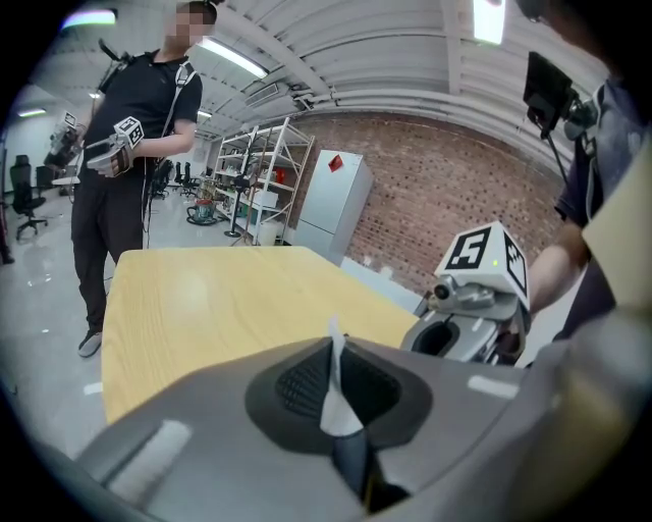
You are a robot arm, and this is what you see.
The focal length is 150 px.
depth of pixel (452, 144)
Around 125.8 centimetres.
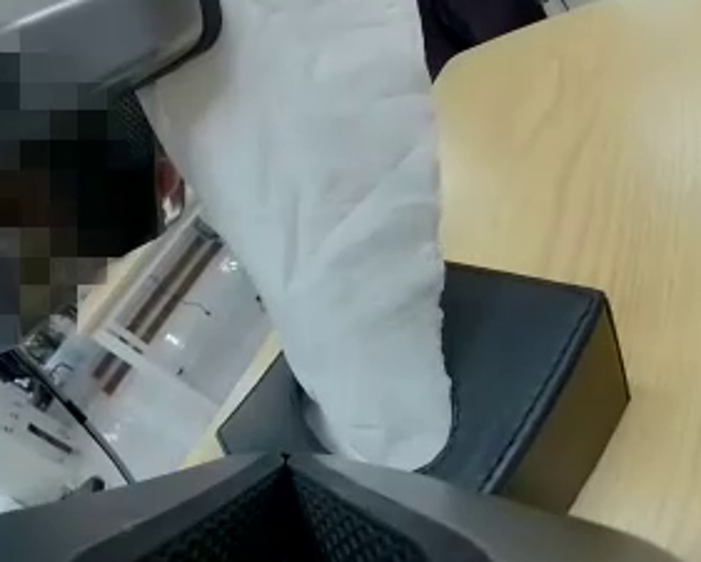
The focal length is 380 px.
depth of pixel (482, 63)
Around 39.5 centimetres.
